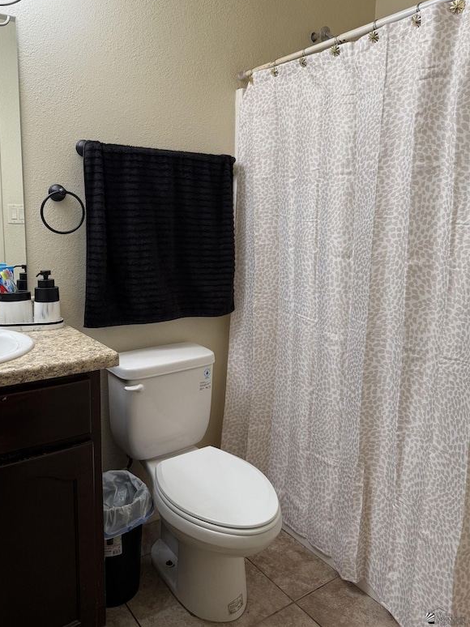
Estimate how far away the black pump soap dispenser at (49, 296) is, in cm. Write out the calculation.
Edges: (48, 270), (48, 323)
Physical size ≈ 17.7 cm
Size in pixels = 323 − 270 = 53 px
Focal length ≈ 480 px
Distance = focal length × physical size ÷ size in pixels = 480 × 17.7 ÷ 53 = 160.3 cm
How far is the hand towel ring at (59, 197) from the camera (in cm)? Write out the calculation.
Edges: (59, 184), (59, 235)
Physical size ≈ 17.7 cm
Size in pixels = 235 − 184 = 51 px
Distance = focal length × physical size ÷ size in pixels = 480 × 17.7 ÷ 51 = 166.6 cm
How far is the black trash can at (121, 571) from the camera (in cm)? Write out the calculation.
Edges: (123, 533), (123, 604)
Physical size ≈ 24.0 cm
Size in pixels = 604 − 533 = 71 px
Distance = focal length × physical size ÷ size in pixels = 480 × 24.0 ÷ 71 = 162.3 cm
